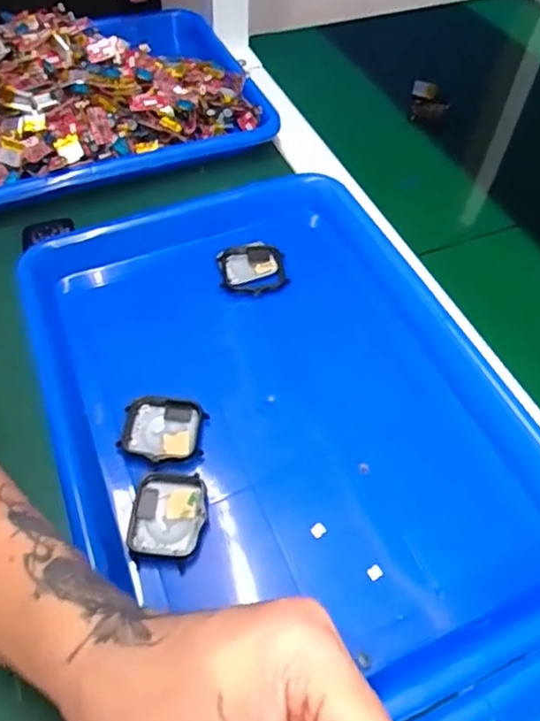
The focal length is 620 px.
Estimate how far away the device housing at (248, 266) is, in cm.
45.0
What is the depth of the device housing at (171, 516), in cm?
32.6
